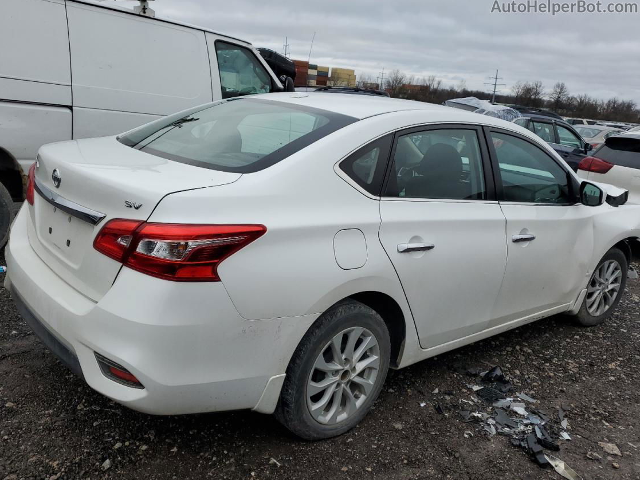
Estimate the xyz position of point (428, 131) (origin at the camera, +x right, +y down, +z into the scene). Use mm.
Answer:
(593, -596, 3143)

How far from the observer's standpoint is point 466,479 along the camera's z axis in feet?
8.83

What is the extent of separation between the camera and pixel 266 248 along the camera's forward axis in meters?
2.26

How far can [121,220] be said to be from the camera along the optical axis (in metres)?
2.20

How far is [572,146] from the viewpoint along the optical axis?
37.7 feet

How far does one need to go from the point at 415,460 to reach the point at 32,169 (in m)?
2.51

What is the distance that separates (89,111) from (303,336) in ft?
11.6

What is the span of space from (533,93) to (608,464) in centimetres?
7880

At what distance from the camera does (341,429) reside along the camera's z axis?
2832mm

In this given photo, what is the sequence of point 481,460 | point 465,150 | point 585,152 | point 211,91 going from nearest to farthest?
point 481,460, point 465,150, point 211,91, point 585,152

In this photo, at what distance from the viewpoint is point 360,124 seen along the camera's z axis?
111 inches

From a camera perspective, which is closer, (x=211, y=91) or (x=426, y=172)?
(x=426, y=172)

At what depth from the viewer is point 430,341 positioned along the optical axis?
314 cm

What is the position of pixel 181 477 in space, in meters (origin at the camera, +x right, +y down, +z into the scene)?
(-0.60, 1.03, 2.48)

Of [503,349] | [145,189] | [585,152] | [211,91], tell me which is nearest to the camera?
[145,189]

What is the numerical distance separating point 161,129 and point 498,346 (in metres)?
2.82

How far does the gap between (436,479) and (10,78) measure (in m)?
4.24

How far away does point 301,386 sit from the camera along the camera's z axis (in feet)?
8.33

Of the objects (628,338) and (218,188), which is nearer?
(218,188)

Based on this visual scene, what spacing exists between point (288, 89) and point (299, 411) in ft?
15.7

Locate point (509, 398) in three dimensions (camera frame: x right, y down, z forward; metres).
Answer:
(1.14, 0.96, 3.49)

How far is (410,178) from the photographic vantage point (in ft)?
9.68
